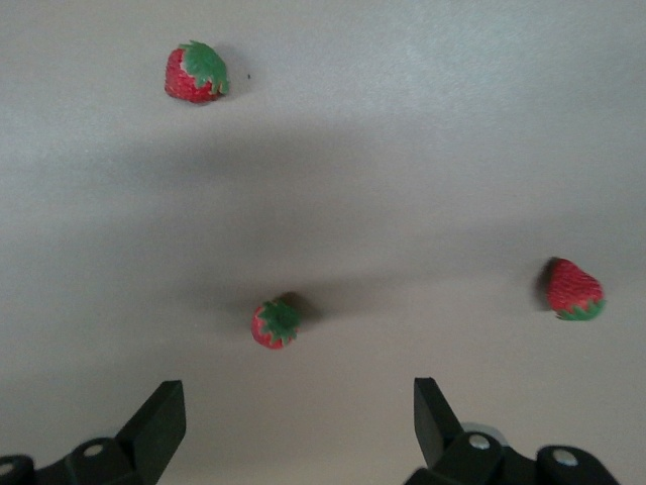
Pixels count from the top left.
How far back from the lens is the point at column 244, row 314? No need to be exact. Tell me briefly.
I'd say 0.28 m.
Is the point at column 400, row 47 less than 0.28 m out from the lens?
yes
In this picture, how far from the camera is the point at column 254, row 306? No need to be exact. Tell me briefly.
The point at column 254, row 306 sits about 0.28 m away.
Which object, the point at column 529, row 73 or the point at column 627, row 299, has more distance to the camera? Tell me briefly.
I'd go with the point at column 627, row 299.
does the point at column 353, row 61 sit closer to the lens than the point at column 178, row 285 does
yes
